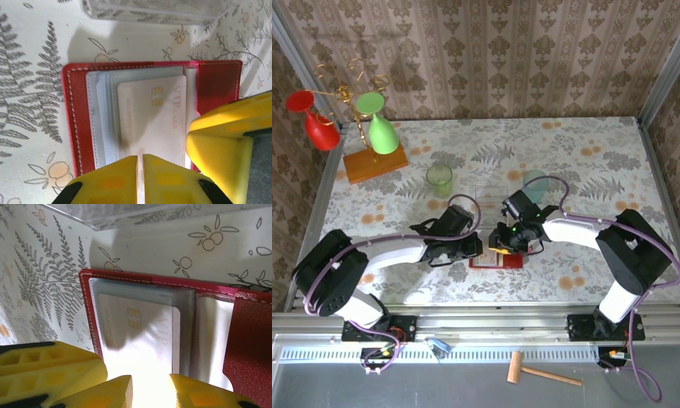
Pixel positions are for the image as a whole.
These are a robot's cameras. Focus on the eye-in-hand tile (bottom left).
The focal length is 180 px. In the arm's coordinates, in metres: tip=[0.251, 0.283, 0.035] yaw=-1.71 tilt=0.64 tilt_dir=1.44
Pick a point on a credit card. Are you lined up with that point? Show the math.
Credit card: pixel (138, 337)
Where the gripper would land, going straight down: (161, 371)
Offset right in the image ≈ -0.016 m
Offset up in the image ≈ 0.017 m
Image right, in the arm's axes = (cos(yaw), sin(yaw)) = (cos(-1.71), sin(-1.71)) = (-0.139, -0.990)
Image up, in the arm's axes = (-sin(yaw), cos(yaw)) = (0.990, -0.139)
Move = offset right · image right + offset up · image up = -0.016 · (-0.139, -0.990) + 0.017 · (0.990, -0.139) = (0.019, 0.013) m
Goal = tip + move = (0.251, 0.283) + (0.019, 0.013) = (0.270, 0.296) m
Length of the move = √(0.019² + 0.013²) = 0.023 m
Lined up (within 0.02 m)? 0.023 ≥ 0.02, so no
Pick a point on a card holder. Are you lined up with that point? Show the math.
Card holder: pixel (257, 342)
Where the gripper would land, going straight down: (161, 371)
Offset right in the image ≈ 0.040 m
Offset up in the image ≈ 0.031 m
Image right, in the arm's axes = (cos(yaw), sin(yaw)) = (cos(-1.71), sin(-1.71)) = (-0.139, -0.990)
Image up, in the arm's axes = (-sin(yaw), cos(yaw)) = (0.990, -0.139)
Move = offset right · image right + offset up · image up = 0.040 · (-0.139, -0.990) + 0.031 · (0.990, -0.139) = (0.025, -0.044) m
Goal = tip + move = (0.251, 0.283) + (0.025, -0.044) = (0.276, 0.239) m
Length of the move = √(0.025² + (-0.044)²) = 0.051 m
Lined up (within 0.02 m)? 0.051 ≥ 0.02, so no
